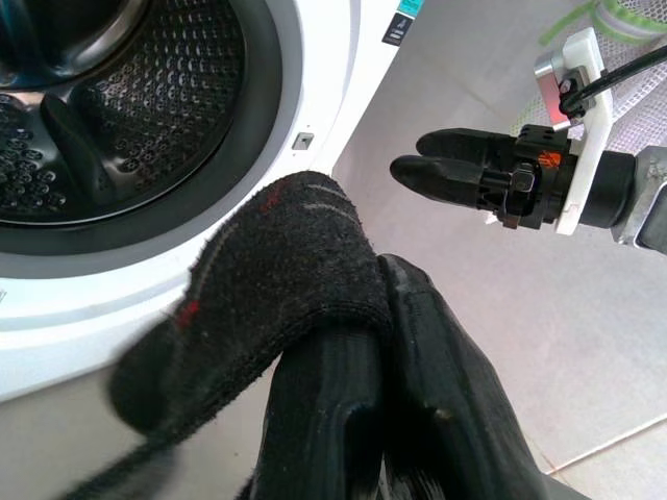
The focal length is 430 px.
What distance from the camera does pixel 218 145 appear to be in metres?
0.49

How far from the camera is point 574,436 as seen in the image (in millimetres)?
570

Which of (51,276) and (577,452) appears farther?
(577,452)

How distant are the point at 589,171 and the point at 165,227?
0.43 meters

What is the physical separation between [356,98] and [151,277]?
1.072 feet

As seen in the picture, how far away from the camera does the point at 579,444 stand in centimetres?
56.8

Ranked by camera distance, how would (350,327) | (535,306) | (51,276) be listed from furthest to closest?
(535,306)
(51,276)
(350,327)

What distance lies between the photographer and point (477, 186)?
250 millimetres

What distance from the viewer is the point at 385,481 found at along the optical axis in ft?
0.21

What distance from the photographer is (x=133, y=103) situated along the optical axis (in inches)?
23.34

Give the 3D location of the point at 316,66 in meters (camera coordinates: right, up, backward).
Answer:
(-0.023, 0.192, -0.444)

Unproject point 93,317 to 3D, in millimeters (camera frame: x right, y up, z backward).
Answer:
(-273, -74, -473)

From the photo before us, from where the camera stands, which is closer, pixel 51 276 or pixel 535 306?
pixel 51 276

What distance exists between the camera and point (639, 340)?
50.4cm

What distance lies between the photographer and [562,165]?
226 mm

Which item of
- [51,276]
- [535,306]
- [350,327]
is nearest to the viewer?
[350,327]

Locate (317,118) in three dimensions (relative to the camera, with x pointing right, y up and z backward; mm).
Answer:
(-24, 155, -500)

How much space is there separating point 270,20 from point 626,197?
12.68 inches

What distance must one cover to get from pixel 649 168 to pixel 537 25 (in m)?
0.30

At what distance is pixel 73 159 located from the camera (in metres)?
0.57

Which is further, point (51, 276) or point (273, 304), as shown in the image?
point (51, 276)

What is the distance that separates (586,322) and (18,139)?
0.78 meters

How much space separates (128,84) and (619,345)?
73.4cm
